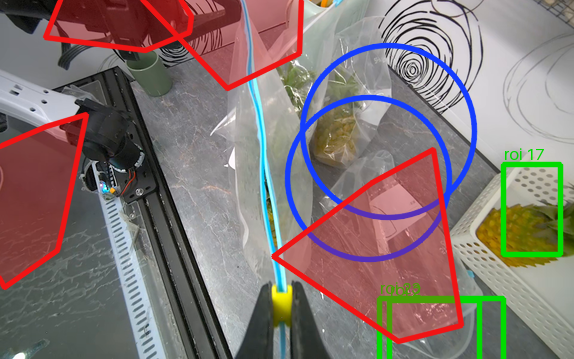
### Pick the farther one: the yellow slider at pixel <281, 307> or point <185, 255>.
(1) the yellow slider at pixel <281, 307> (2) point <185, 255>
2

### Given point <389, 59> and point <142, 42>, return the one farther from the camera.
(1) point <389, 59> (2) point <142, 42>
1

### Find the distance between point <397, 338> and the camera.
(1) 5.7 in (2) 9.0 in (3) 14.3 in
3

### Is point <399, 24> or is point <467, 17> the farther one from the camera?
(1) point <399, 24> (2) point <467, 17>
1

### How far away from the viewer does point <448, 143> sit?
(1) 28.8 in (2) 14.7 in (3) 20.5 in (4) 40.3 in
3

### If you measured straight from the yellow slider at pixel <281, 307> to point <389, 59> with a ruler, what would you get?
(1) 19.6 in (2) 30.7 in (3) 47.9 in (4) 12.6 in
2

